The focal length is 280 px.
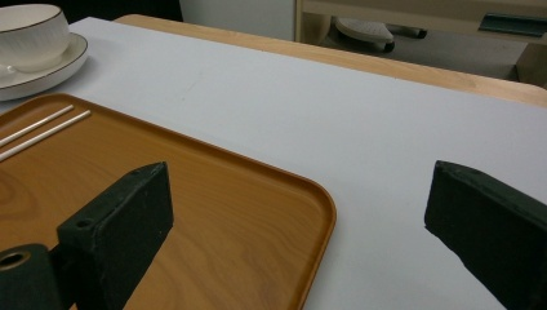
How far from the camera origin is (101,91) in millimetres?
367

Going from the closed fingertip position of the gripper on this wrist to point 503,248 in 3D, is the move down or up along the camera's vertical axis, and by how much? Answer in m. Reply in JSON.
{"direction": "down", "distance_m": 0.017}

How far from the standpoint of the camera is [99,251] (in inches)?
2.22

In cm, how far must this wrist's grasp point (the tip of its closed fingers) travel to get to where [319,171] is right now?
14.9

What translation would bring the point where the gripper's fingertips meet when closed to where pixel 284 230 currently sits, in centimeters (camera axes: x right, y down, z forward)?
(0.0, 5.1, 10.0)

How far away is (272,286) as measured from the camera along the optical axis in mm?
183

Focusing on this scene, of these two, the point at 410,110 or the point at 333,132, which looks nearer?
the point at 333,132

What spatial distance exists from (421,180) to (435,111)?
11.4cm

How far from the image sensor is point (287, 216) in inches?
8.73

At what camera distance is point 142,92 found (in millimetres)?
361

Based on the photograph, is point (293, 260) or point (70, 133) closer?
point (293, 260)

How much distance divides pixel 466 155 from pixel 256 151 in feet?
0.665

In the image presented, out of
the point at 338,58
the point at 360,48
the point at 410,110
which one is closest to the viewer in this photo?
the point at 410,110

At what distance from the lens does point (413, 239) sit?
0.679ft

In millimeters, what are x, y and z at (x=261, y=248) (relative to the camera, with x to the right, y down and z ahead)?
(-9, 68, 203)

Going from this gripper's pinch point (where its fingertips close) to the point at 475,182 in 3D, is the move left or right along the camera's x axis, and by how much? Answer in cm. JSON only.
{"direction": "right", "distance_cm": 4.8}

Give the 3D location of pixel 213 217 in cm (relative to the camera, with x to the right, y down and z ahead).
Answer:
(-4.7, 5.0, 22.2)

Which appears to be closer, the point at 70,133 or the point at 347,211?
the point at 347,211

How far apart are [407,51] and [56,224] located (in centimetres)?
182.0

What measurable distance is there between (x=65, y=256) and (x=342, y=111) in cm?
30.0

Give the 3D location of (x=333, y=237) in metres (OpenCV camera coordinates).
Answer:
(0.045, 0.062, 0.211)

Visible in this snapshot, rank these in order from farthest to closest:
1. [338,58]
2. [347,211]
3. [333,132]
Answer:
[338,58], [333,132], [347,211]

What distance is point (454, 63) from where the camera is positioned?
150.5cm

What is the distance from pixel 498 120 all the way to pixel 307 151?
0.713 feet

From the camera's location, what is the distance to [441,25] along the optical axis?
44.37 inches

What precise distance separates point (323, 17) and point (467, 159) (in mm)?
1597

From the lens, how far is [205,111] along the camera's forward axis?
1.073ft
